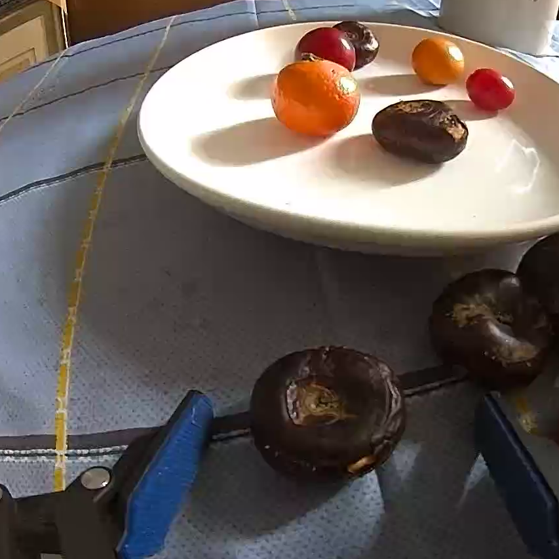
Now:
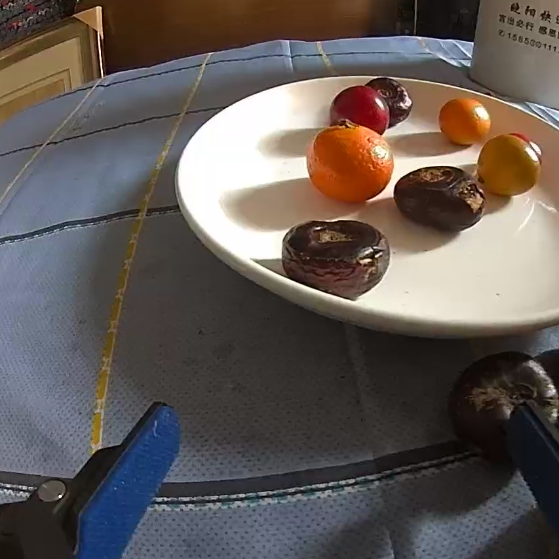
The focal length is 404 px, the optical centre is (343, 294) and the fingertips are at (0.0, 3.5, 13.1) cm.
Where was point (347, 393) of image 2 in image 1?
[318, 321]
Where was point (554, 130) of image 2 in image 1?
[527, 68]
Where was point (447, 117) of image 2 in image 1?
[420, 57]
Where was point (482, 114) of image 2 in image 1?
[455, 53]
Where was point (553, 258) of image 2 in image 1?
[532, 183]
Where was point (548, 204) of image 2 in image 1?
[525, 134]
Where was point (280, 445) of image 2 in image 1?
[249, 380]
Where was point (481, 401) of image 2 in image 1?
[464, 317]
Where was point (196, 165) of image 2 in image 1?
[161, 110]
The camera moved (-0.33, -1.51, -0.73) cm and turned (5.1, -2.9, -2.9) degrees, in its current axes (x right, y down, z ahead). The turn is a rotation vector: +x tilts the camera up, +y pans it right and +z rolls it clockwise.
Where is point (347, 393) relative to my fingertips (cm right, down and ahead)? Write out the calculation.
In image 1: (318, 321)
Lens distortion: small
With the camera's turn undone = (318, 321) rotated by (-5.1, 2.9, 2.9) degrees = (336, 357)
Shift in y = 357 - 393 = -36 px
Pixels from centre = 357 - 294 = 63 px
Depth = (focal length × move down - pixels from centre × move ahead) / shift = (404 × (-1.51) - 63 × (-0.73)) / (-36) = (-610.04 - (-45.99)) / (-36) = -564.05 / (-36) = 15.7 cm
Right of the camera = (x - centre x) × depth / focal length = (347 - 343) × 15.7 / 404 = 0.2 cm
Down from the camera = (y - centre y) × depth / focal length = (393 - 294) × 15.7 / 404 = 3.8 cm
Offset = (right, down, depth) - fingertips = (0.2, 3.8, 15.7) - (0.0, 3.5, 13.1) = (0.2, 0.3, 2.6) cm
Is that point where the fingertips would close? no
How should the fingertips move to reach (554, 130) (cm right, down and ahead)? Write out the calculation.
In image 1: (527, 68)
Lens distortion: too large to triangulate
Depth ≈ 24.8 cm
Right of the camera ≈ 15.4 cm
Down from the camera ≈ -12.0 cm
Offset = (right, down, depth) - fingertips = (15.4, -12.0, 24.8) - (0.0, 3.5, 13.1) = (15.4, -15.5, 11.7) cm
Is that point where the fingertips would close? no
